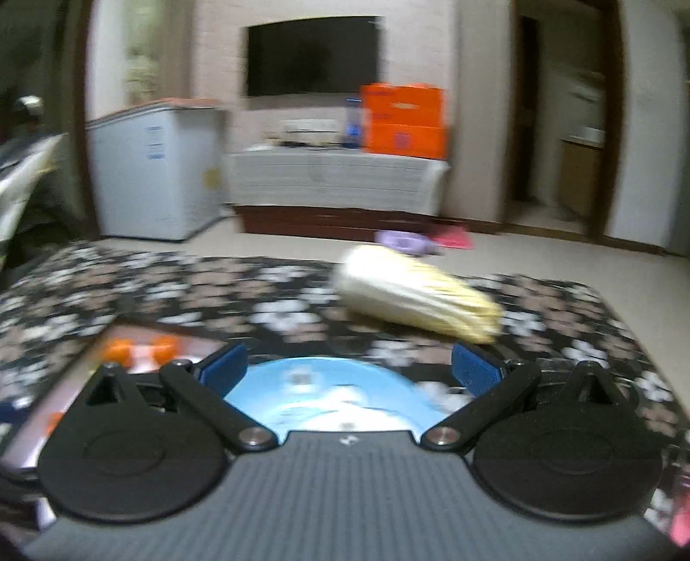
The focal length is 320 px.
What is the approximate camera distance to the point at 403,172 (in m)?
1.62

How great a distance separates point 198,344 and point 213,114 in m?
2.06

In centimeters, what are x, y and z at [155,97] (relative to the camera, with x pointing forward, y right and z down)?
(193.6, -154.9, -132.8)

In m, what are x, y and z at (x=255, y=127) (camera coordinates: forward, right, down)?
(2.043, -0.665, -0.970)

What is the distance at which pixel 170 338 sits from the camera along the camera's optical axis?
1.009 ft

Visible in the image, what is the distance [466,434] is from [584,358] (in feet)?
1.25

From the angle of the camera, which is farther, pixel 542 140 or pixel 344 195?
pixel 542 140

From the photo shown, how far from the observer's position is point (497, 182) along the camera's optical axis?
76.10 inches

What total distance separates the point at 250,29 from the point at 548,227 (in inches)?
105.38

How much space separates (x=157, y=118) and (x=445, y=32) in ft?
6.06

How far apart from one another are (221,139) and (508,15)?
2.18 m

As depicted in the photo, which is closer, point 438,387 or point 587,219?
point 438,387

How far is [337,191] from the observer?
173.4cm

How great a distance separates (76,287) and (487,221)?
220.6cm

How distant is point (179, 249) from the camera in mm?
1723

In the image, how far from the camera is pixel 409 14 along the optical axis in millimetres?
1577

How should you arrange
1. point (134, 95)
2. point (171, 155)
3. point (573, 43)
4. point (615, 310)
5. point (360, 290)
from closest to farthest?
point (360, 290)
point (615, 310)
point (171, 155)
point (134, 95)
point (573, 43)

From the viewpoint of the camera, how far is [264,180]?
1774 mm

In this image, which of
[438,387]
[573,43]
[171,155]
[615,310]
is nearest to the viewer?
[438,387]

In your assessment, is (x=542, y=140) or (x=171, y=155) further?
(x=542, y=140)

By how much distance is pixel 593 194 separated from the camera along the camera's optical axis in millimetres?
2046

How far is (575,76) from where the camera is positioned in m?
2.23

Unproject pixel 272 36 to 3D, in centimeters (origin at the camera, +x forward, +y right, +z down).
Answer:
(169.1, -52.1, -152.8)
